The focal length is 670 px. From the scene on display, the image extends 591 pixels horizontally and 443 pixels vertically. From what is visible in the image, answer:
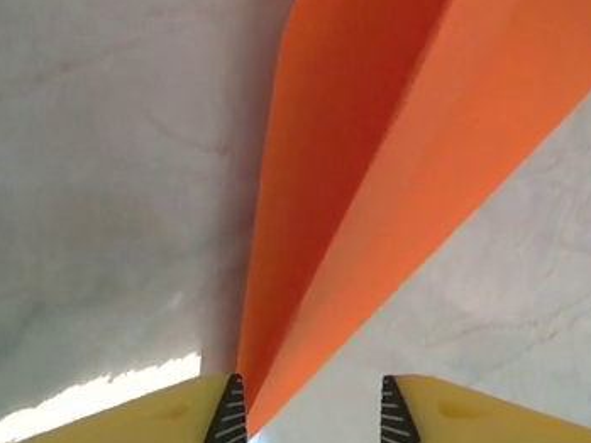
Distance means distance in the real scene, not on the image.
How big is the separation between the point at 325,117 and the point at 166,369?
53 millimetres

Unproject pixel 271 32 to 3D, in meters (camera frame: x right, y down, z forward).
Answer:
(-0.004, -0.035, 0.119)

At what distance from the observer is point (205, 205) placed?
119 millimetres

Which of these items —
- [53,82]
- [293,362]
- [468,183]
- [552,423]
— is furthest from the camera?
[468,183]

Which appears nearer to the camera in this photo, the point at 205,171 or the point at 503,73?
the point at 205,171

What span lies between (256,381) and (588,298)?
110 mm

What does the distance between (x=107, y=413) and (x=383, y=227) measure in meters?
0.068

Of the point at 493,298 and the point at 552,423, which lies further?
the point at 493,298

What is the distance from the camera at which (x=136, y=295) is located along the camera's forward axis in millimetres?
116

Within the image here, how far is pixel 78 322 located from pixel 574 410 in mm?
145

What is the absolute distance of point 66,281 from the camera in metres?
0.109

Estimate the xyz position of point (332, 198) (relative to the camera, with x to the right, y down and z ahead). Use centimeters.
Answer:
(0.6, -0.4, 11.5)

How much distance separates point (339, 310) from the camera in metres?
0.133

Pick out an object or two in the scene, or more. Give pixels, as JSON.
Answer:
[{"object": "paper plane", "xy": [436, 88]}]

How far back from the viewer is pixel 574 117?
17.0 centimetres

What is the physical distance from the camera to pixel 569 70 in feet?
0.532

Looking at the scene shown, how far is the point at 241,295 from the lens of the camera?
127mm

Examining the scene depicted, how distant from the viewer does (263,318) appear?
122 mm
